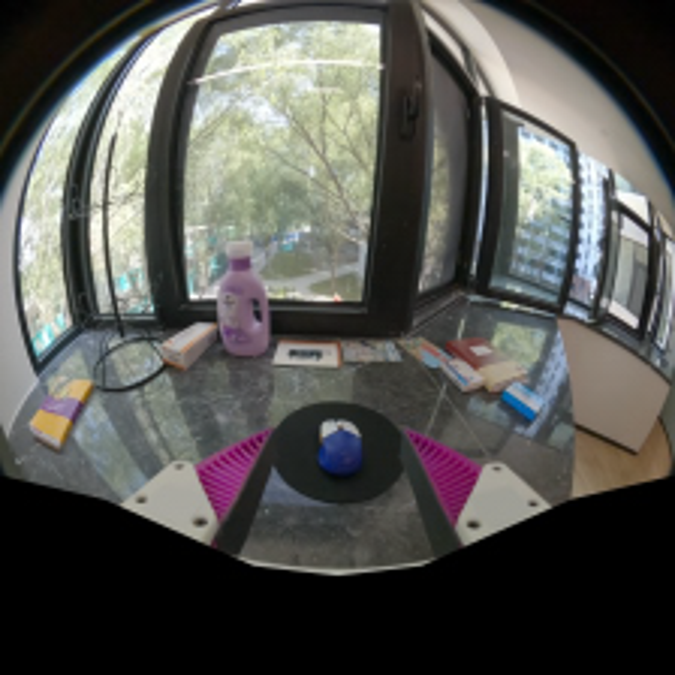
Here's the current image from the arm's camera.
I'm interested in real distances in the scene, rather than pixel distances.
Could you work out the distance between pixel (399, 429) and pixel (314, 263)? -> 47.8 cm.
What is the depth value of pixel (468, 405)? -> 50.2 cm.
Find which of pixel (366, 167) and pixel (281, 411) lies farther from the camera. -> Pixel (366, 167).
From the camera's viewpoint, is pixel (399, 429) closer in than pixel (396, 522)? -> Nope.
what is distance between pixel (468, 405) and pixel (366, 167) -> 62.4 cm.
